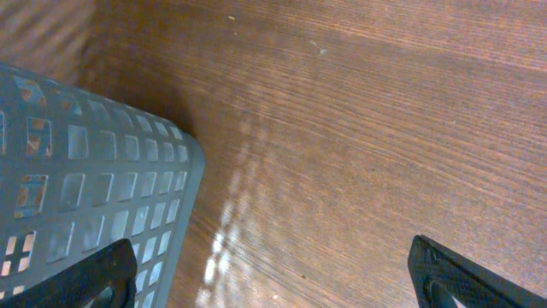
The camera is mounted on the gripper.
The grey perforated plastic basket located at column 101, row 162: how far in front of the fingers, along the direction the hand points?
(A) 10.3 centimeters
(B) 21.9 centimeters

(A) 10.3 centimeters

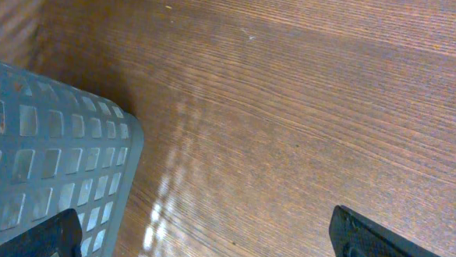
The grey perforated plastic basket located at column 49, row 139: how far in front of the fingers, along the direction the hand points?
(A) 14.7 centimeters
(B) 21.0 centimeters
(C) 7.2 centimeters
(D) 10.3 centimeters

(D) 10.3 centimeters

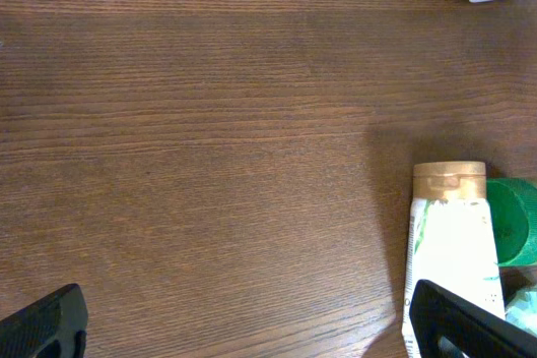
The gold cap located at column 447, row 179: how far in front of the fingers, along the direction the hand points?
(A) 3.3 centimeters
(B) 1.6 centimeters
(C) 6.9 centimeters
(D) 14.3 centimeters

(D) 14.3 centimeters

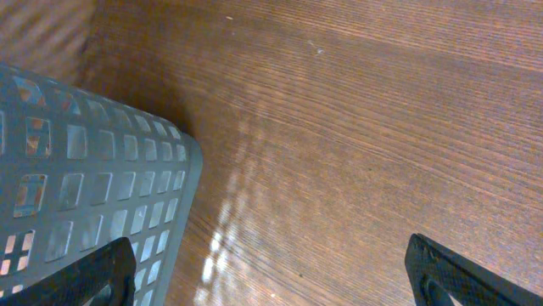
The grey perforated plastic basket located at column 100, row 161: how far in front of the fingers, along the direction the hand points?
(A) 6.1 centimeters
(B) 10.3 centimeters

(B) 10.3 centimeters

